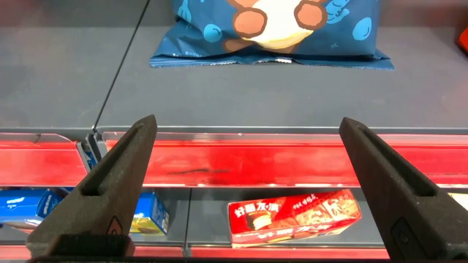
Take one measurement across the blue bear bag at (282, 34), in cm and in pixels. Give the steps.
Real span ≈ 17.5 cm
Opposite edges: (166, 34), (376, 34)
Apparent span = 376 - 166 = 210 px
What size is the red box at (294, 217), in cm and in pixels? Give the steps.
Real span ≈ 24.1 cm
Opposite edges: (229, 225), (359, 210)
Apparent span = sqrt((359 - 229)^2 + (225 - 210)^2) = 131 px
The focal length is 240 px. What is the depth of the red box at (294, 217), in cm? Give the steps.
Depth = focal length * real span / apparent span = 240 * 24.1 / 131 = 44.2 cm
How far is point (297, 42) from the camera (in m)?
0.187
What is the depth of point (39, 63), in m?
0.217
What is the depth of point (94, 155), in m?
0.180
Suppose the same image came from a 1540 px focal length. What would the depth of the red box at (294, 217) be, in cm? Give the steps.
Depth = focal length * real span / apparent span = 1540 * 24.1 / 131 = 283.3 cm
